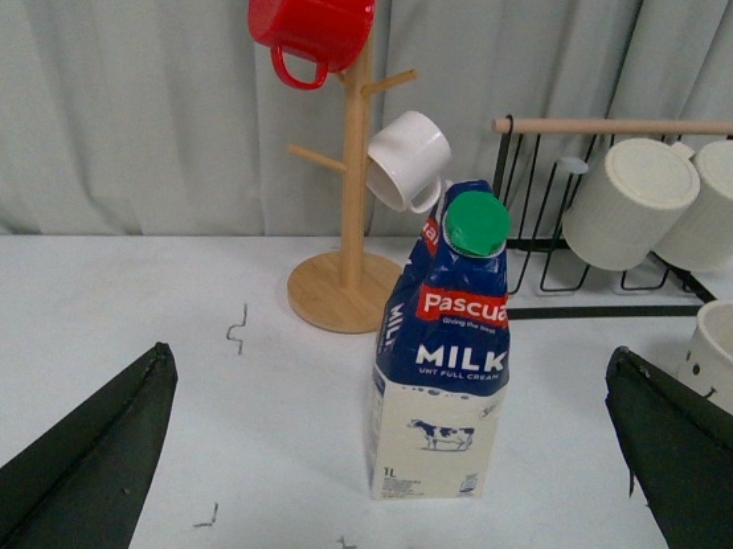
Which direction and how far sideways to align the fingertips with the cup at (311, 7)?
0.9in to the left

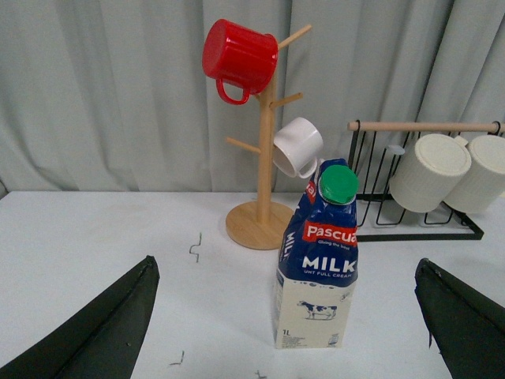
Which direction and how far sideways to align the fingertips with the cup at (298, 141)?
2.3in to the right

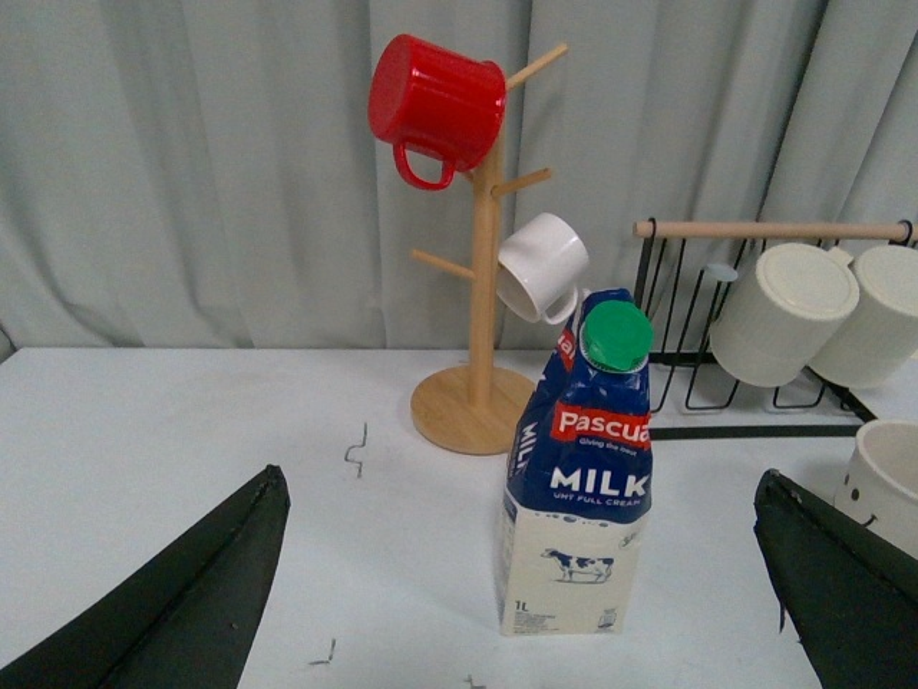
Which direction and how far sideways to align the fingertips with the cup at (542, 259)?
2.3in to the right

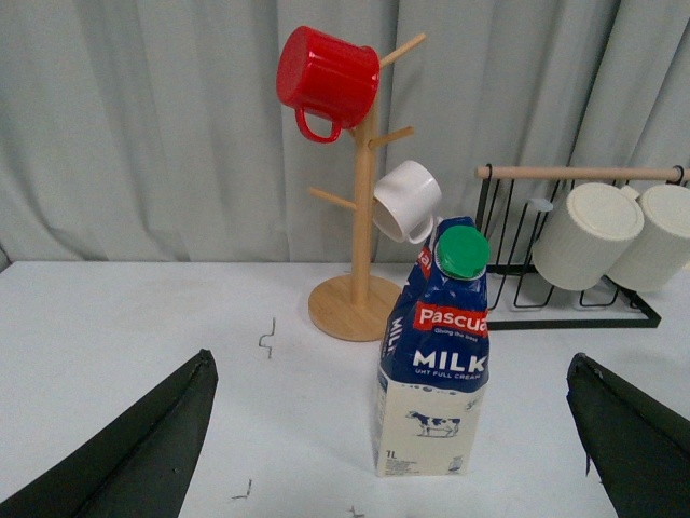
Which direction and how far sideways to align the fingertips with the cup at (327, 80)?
0.9in to the left

